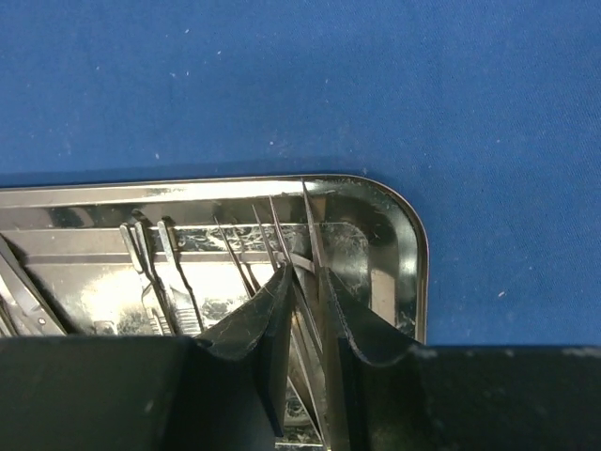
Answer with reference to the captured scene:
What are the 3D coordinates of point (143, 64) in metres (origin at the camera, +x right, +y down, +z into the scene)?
(-0.065, -0.065, 0.143)

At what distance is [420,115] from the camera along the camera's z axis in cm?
13.6

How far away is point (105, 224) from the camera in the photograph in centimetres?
16.5

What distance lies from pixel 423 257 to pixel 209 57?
0.373 ft

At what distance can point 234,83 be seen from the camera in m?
0.141

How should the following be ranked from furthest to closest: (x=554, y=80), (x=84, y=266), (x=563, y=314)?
(x=84, y=266), (x=563, y=314), (x=554, y=80)

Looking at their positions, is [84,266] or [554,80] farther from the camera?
[84,266]

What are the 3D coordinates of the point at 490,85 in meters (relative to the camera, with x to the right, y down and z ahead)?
(0.065, -0.052, 0.131)

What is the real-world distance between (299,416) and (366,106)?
14.3 centimetres

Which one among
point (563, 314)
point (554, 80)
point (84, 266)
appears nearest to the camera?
point (554, 80)

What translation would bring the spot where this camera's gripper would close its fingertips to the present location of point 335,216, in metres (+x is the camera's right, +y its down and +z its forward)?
(0.013, -0.024, 0.001)

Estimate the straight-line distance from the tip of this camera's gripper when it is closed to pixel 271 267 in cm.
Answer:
1.9

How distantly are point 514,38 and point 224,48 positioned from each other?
10.3cm

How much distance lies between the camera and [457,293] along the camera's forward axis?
0.155m

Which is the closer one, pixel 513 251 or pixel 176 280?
pixel 513 251

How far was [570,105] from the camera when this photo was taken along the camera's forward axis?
0.129 meters

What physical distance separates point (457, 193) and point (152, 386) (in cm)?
13.5

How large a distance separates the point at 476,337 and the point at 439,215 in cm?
5.8

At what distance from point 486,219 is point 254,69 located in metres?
0.107

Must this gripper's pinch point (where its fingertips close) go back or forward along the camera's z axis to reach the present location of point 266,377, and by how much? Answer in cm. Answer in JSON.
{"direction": "back", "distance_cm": 8.5}

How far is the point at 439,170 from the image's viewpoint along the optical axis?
14.1cm

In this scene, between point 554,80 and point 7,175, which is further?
point 7,175

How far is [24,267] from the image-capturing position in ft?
0.583

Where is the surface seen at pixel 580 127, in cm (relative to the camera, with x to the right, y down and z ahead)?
(9.8, -3.7, 13.1)

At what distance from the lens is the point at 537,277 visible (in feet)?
0.487

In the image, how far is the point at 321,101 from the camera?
0.139 meters

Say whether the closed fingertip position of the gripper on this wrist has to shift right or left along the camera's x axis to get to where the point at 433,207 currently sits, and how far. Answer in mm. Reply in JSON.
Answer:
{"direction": "right", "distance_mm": 51}
